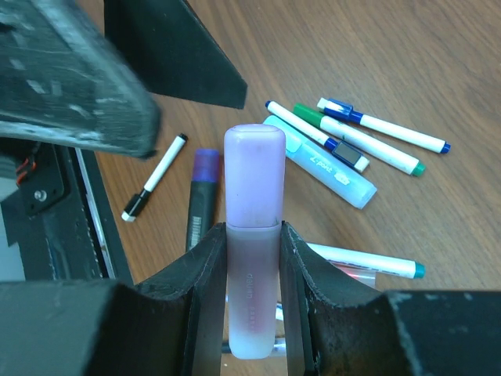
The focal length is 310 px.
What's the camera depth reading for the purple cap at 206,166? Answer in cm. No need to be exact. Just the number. 30
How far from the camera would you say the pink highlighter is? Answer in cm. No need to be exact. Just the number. 11
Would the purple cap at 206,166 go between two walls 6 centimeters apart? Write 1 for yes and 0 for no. 1
